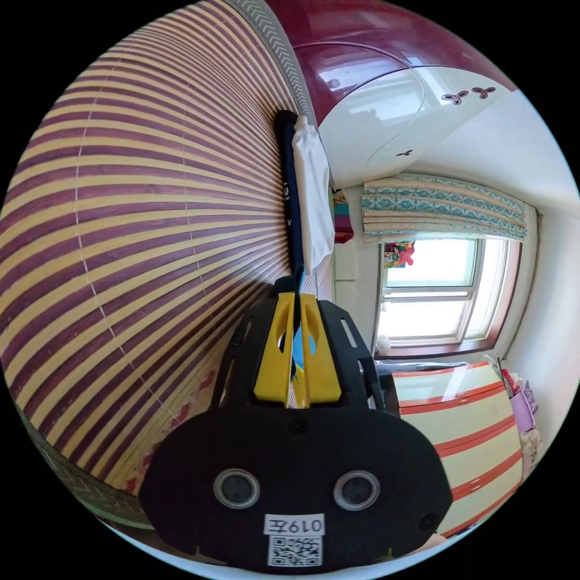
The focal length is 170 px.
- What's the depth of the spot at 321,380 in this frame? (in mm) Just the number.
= 68
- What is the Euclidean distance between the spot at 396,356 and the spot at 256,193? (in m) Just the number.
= 2.453
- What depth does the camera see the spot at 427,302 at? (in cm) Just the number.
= 184.6
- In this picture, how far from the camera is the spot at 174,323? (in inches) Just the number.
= 3.8
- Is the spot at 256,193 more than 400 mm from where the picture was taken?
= nope
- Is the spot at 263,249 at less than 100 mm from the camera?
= nope
